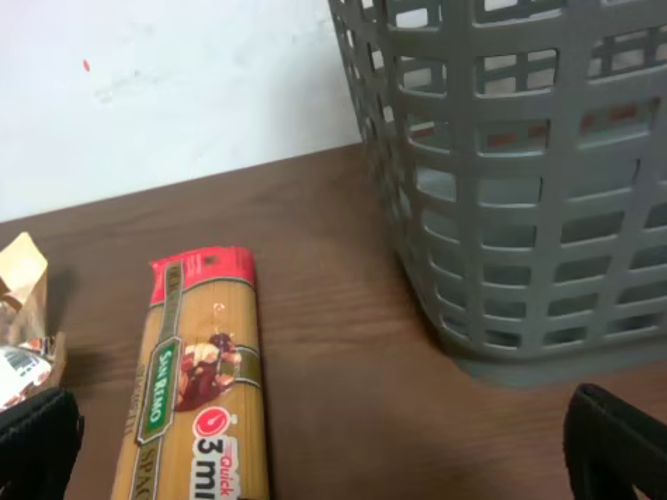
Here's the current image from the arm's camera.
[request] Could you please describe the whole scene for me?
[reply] A packet of San Remo quick spaghetti lies on a brown wooden surface, with a grey basket with rectangular holes standing to the right. At the left edge is part of a crinkled wrapper or packet, and a pale wall is behind. Two dark gripper fingertips show at the lower left and lower right.
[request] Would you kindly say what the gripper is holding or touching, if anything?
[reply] The gripper doesn't appear to be holding anything.
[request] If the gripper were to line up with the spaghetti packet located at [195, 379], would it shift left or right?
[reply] For the spaghetti packet located at [195, 379], it's left.
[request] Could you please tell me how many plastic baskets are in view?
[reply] There is one plastic basket in view.
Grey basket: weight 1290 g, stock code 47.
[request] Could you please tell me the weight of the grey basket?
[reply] 1290 g
